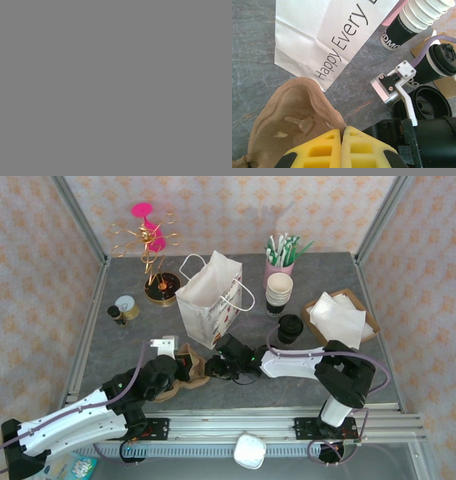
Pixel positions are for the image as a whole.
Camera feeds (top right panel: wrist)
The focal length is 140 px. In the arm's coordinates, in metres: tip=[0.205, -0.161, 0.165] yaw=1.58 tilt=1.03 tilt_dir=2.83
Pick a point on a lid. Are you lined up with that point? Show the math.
Lid: pixel (444, 58)
Going straight down, the gripper lands at: (298, 148)
Offset right in the image ≈ 0.269 m
Offset up in the image ≈ 0.185 m
Image right, in the arm's axes = (cos(yaw), sin(yaw)) = (cos(1.58), sin(1.58)) = (-0.009, 1.000)
Image up, in the arm's axes = (-sin(yaw), cos(yaw)) = (-1.000, -0.009)
Move = offset right × image right + offset up × image up = 0.269 × (-0.009, 1.000) + 0.185 × (-1.000, -0.009) = (-0.187, 0.267) m
Goal = tip + move = (0.205, -0.161) + (-0.187, 0.267) = (0.018, 0.106) m
Length of the move = √((-0.187)² + 0.267²) = 0.326 m
Lined up (within 0.02 m)? 0.326 ≥ 0.02, so no
